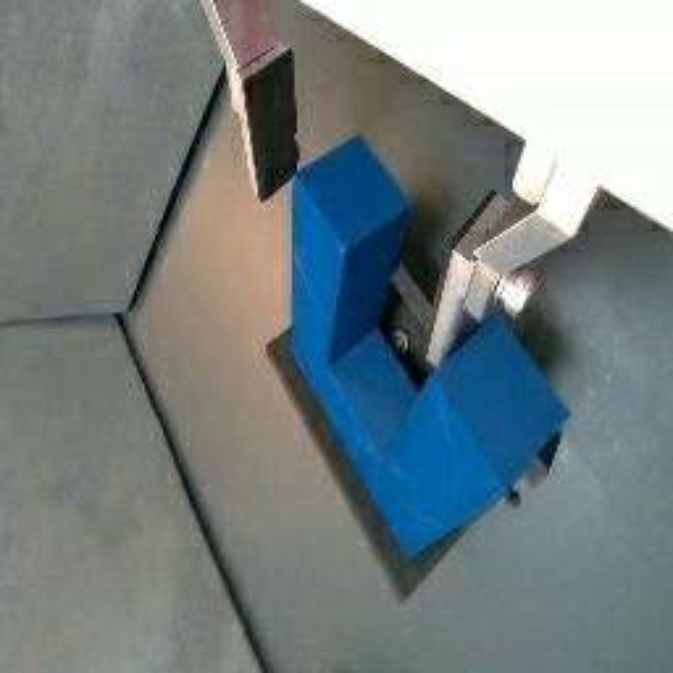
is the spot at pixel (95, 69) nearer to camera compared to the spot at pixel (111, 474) Yes
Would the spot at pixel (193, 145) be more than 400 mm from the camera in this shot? No
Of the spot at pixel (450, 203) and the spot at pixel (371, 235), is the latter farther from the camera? No
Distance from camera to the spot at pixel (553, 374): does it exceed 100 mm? Yes
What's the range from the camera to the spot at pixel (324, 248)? Roughly 143 mm
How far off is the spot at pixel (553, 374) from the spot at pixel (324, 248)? Roughly 115 mm
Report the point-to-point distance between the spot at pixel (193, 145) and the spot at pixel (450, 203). Roughly 205 mm
